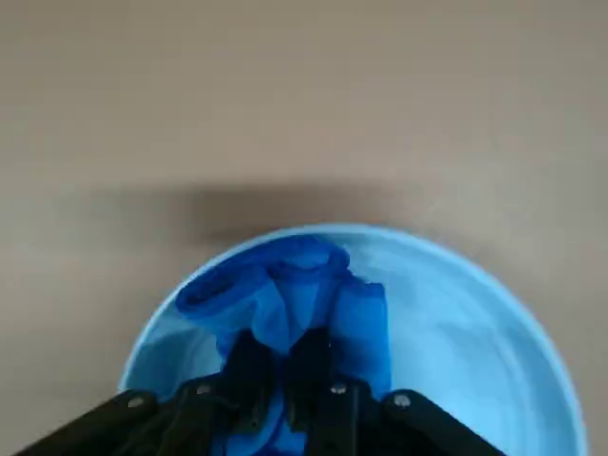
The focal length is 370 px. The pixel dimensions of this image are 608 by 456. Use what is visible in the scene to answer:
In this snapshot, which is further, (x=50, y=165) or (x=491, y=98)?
(x=50, y=165)

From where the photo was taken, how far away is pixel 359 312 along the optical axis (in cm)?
13.5

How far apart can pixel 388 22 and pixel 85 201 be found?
171 mm

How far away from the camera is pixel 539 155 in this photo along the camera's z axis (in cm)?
16.6

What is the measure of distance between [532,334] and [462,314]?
27 mm

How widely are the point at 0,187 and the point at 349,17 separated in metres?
0.195

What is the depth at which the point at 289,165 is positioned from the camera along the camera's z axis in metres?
0.177

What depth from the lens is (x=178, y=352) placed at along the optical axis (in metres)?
0.173

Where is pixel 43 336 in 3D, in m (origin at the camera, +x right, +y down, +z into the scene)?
(-0.136, 0.056, 0.192)

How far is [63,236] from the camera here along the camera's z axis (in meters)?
0.189

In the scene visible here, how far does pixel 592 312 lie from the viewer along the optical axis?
0.166m

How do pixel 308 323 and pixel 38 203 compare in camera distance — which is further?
pixel 38 203

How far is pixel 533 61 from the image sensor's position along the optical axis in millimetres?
164

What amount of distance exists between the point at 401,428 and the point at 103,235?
0.165m

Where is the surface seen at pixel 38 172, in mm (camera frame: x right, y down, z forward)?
(-136, -28, 189)

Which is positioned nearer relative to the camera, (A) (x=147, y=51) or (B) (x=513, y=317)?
(B) (x=513, y=317)

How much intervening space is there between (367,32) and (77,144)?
6.00 inches

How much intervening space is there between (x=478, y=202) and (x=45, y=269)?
0.714 feet

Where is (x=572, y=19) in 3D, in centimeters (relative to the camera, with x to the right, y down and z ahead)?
(11.8, -9.2, 16.2)

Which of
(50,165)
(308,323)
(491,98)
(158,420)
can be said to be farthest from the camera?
(50,165)

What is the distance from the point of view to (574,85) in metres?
0.163

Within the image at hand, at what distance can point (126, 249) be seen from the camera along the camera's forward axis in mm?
186

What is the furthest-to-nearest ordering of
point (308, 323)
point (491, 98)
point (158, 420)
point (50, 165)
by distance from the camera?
point (50, 165) > point (491, 98) > point (308, 323) > point (158, 420)
